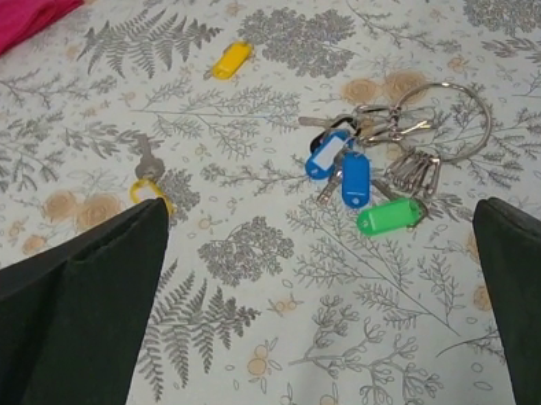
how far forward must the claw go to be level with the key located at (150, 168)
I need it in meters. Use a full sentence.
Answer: Looking down the gripper's axis, the fingertips are behind the key located at (150, 168) by 0.205 m.
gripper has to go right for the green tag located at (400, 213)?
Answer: yes
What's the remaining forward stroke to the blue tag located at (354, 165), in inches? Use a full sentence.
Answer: The approach depth from the fingertips to the blue tag located at (354, 165) is about 7.3 in.
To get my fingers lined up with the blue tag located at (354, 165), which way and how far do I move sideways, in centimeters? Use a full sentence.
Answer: The TCP must translate sideways to align with the blue tag located at (354, 165), by 2.4 cm to the right.
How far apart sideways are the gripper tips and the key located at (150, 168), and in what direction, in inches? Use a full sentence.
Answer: Measured left/right from the fingertips, the key located at (150, 168) sits 6.0 in to the left.
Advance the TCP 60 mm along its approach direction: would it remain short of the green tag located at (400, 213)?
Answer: yes
